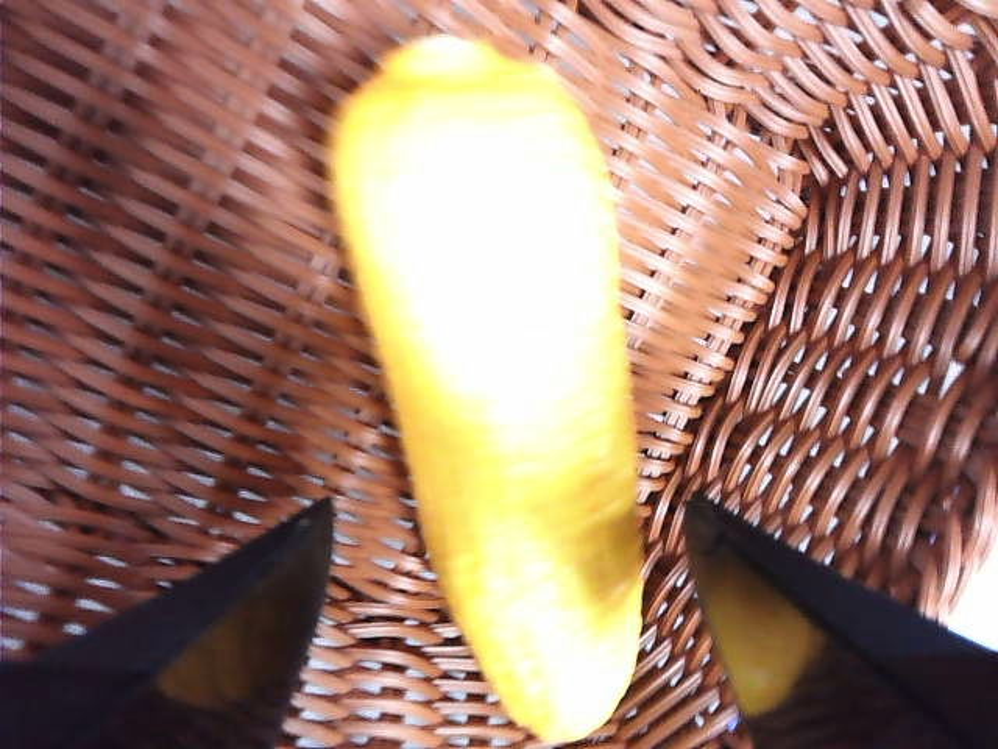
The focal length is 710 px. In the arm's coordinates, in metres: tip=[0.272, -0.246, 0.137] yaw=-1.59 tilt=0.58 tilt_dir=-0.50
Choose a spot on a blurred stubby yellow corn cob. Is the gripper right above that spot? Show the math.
Blurred stubby yellow corn cob: pixel (501, 389)
Going straight down, the gripper lands at: (498, 517)
Gap right in the image ≈ -0.002 m
Gap up in the image ≈ 0.024 m
Image right, in the arm's axes = (cos(yaw), sin(yaw)) = (cos(-1.59), sin(-1.59)) = (-0.019, -1.000)
Image up, in the arm's axes = (-sin(yaw), cos(yaw)) = (1.000, -0.019)
Move = gap right · image right + gap up · image up = -0.002 · (-0.019, -1.000) + 0.024 · (1.000, -0.019) = (0.024, 0.002) m
New position = tip + move = (0.272, -0.246) + (0.024, 0.002) = (0.296, -0.244) m
Length of the move = √(0.024² + 0.002²) = 0.024 m
Lined up (within 0.02 m)? 0.024 ≥ 0.02, so no
